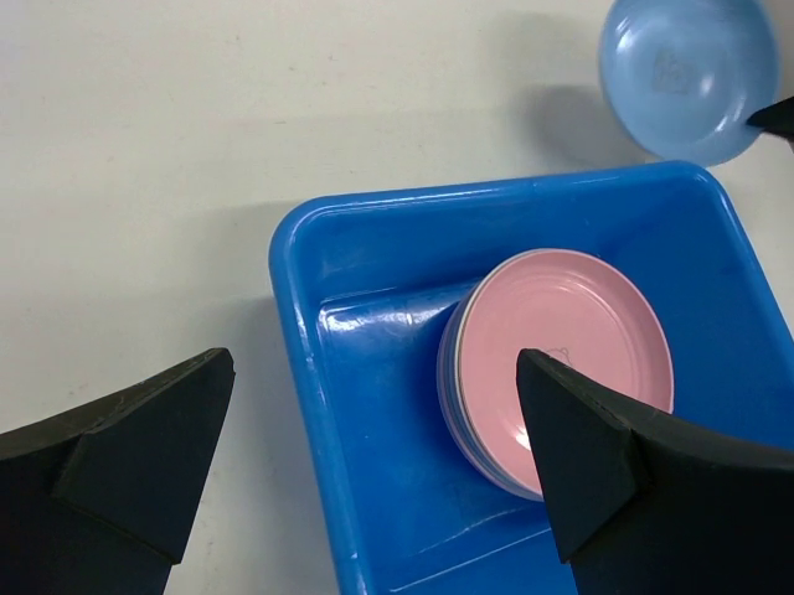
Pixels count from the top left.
To line the gripper up with the pink plate at [561, 303], it needs to move 14 cm to the right.
Aligning the TCP with the blue plastic bin at [370, 269] requires a shift to the left.
For the fingertips to be even with the pink plate at [561, 303], the arm must advance 18 cm.
